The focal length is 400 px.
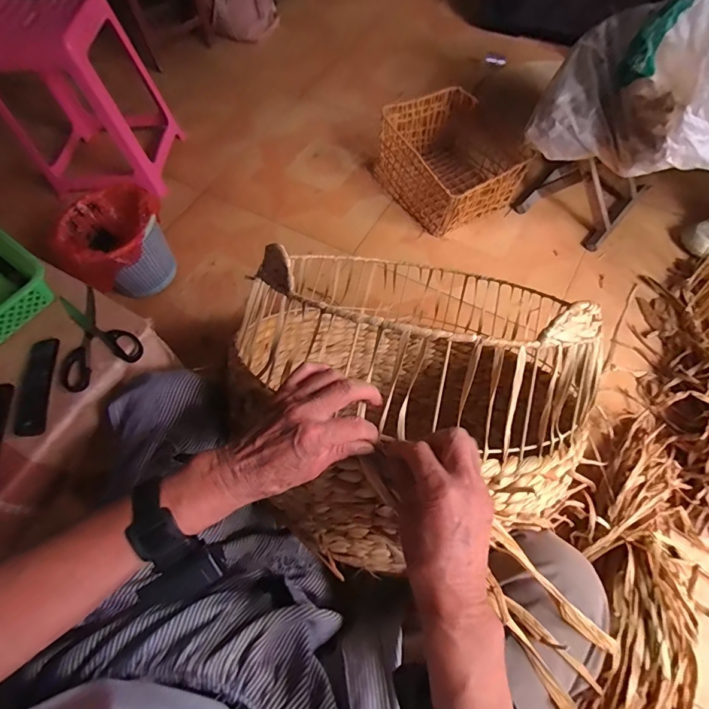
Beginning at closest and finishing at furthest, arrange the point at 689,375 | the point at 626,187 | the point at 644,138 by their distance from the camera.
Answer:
1. the point at 644,138
2. the point at 689,375
3. the point at 626,187

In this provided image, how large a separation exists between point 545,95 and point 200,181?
1042 mm

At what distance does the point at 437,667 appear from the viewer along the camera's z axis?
29.7 cm

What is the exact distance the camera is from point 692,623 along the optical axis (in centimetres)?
69.5

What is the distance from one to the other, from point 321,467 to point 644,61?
3.419 feet

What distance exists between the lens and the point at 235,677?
1.193ft

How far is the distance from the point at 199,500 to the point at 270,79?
1.794m

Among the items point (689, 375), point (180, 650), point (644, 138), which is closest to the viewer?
point (180, 650)

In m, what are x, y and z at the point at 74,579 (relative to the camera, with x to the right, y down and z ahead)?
(-0.221, 0.178, 0.318)

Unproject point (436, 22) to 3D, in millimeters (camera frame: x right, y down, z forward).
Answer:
(341, -1383, 1674)

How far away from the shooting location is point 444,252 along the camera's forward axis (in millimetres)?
1195

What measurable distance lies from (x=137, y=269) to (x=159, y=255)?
0.069m

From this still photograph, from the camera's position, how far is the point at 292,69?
5.364 feet

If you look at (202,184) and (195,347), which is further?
(202,184)

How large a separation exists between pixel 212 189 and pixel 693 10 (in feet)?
4.152

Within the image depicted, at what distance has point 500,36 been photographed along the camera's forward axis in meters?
1.550

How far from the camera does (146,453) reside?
0.470 meters

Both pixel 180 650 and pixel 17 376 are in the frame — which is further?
pixel 17 376

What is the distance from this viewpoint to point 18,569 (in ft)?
1.006

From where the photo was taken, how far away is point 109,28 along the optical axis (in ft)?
3.814

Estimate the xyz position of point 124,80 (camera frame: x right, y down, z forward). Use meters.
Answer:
(-0.769, -0.915, 1.342)

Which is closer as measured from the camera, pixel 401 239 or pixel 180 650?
pixel 180 650

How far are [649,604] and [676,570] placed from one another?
8.8cm
